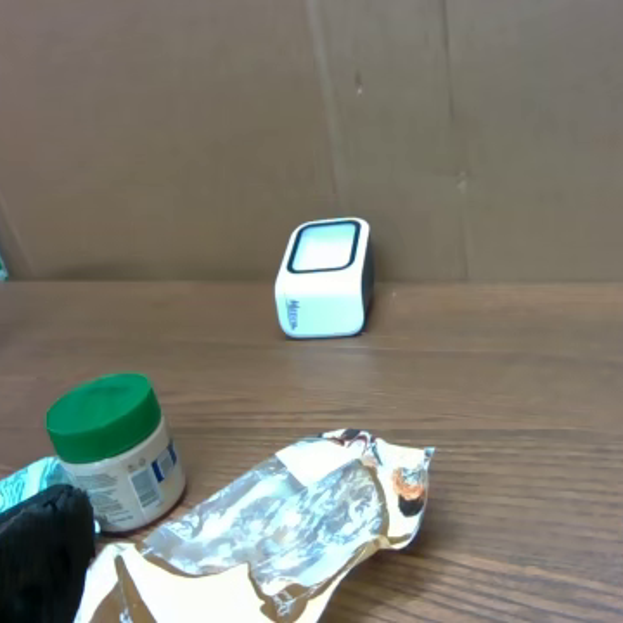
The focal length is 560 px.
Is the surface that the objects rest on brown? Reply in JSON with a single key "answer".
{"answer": "yes"}
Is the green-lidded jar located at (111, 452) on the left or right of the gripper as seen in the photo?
left
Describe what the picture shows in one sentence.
A small white device with a rounded square panel stands on a brown wood-grain surface, with a green-lidded jar and a crumpled, partly clear food wrapper nearer the camera.
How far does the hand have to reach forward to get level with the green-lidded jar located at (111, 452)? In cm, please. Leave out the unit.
19.3
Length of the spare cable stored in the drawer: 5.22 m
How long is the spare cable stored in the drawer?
5.22 m
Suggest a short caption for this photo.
Assorted items on a wooden table
